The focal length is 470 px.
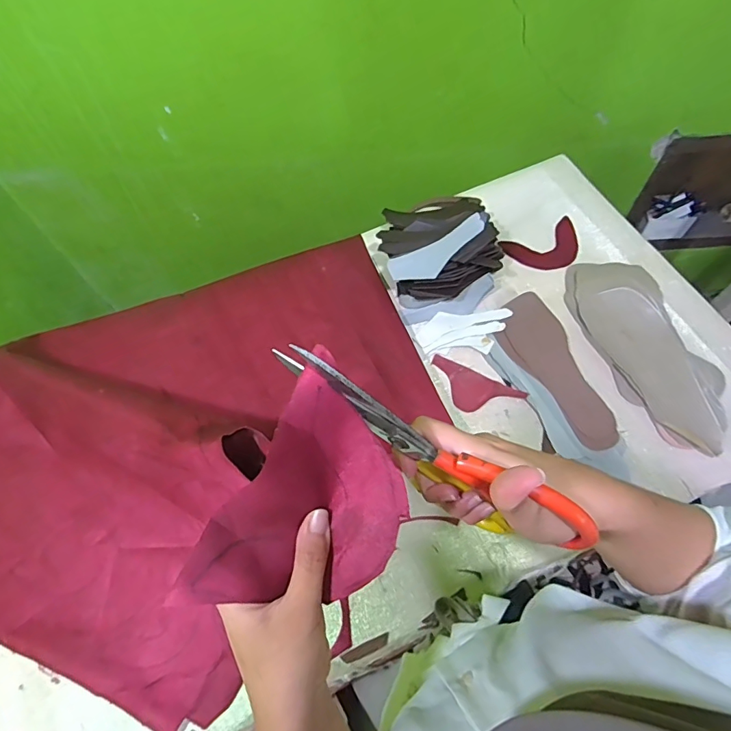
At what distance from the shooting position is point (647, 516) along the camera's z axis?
30.5cm

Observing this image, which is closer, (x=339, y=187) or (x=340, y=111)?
(x=340, y=111)

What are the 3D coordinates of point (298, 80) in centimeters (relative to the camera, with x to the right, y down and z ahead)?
(-13.5, -57.2, 94.8)

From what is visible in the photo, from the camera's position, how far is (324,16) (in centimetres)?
84.7

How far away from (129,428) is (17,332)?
927 mm

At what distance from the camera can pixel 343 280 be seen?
2.578 feet

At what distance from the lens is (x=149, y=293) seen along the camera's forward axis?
1.531 metres

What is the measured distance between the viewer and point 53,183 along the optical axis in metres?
1.159

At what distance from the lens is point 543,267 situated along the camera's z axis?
792mm

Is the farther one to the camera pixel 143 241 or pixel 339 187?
pixel 143 241

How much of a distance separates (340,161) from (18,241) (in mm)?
867

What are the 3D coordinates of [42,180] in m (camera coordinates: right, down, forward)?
(-0.785, -0.450, 1.149)

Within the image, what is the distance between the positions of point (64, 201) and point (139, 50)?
0.503 meters

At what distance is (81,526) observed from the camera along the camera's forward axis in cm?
62.7

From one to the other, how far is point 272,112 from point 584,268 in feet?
2.343

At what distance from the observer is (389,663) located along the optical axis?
54.6 cm

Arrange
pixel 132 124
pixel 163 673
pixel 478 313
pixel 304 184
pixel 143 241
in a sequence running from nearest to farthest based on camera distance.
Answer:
pixel 163 673, pixel 478 313, pixel 132 124, pixel 304 184, pixel 143 241

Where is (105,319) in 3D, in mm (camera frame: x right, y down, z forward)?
(-435, -77, 790)

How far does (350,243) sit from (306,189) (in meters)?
0.429

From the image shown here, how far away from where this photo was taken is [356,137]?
1.048 metres

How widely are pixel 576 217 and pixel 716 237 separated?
0.785 meters

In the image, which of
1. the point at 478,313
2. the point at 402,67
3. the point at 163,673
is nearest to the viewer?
the point at 163,673
